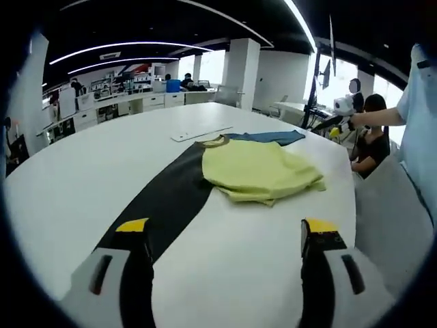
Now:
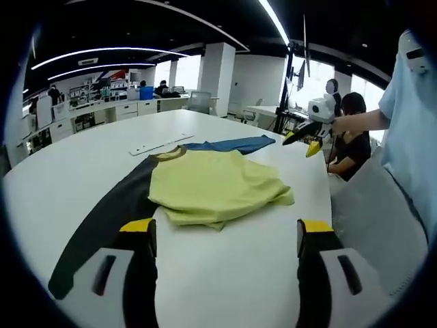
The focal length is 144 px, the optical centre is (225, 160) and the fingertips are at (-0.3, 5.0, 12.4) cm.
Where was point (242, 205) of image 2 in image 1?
[288, 186]
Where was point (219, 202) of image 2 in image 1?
[269, 183]
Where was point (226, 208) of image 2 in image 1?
[275, 188]
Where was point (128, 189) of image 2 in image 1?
[180, 171]
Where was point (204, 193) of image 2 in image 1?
[253, 175]
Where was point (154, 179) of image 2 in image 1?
[205, 162]
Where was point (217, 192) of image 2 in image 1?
[264, 175]
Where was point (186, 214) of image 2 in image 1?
[241, 192]
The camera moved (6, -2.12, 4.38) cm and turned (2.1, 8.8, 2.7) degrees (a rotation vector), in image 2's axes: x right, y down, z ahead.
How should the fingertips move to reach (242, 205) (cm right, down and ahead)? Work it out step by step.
Match in image 1: (288, 186)
Lens distortion: too large to triangulate
Estimated depth ~ 24.6 cm
Right of the camera ~ 3.0 cm
Down from the camera ~ 8.0 cm
From the fingertips = (right, down, depth) - fingertips = (3.0, 8.0, 24.6) - (-0.3, 5.0, 12.4) = (3.3, 3.0, 12.2) cm
Would the fingertips close on that exact spot? no
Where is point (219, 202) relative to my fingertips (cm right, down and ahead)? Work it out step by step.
Match in image 1: (269, 183)
Lens distortion: too large to triangulate
Estimated depth ~ 25.2 cm
Right of the camera ~ -1.0 cm
Down from the camera ~ 7.6 cm
From the fingertips = (right, down, depth) - fingertips = (-1.0, 7.6, 25.2) - (-0.3, 5.0, 12.4) = (-0.7, 2.6, 12.8) cm
Would the fingertips close on that exact spot? no
